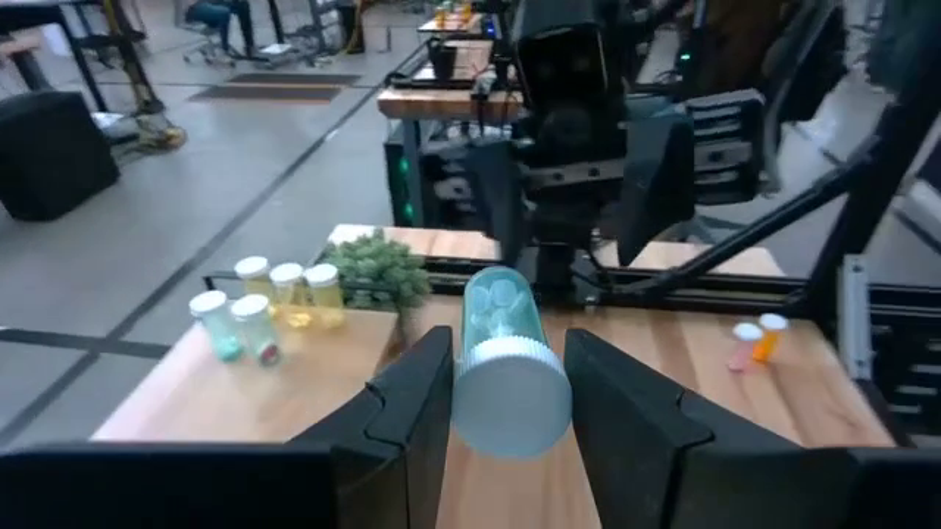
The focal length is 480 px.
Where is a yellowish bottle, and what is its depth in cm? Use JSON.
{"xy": [321, 276], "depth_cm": 42.1}
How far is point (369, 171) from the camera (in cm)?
305.8
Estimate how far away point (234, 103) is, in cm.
429.2
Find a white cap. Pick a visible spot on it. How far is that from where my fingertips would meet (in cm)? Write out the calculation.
Where the fingertips would meet: at (517, 351), depth ≈ 11.0 cm
White cap: at (510, 412), depth ≈ 9.9 cm
Forward = object depth − fingertip depth = 9.9 − 11.0 = -1.1 cm
Right of the fingertips ≈ -0.2 cm
Down from the fingertips ≈ 1.1 cm
Distance = √(forward² + right² + down²) = √((-1.1)² + (-0.2)² + 1.1²) = 1.6 cm
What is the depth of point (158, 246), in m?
2.405
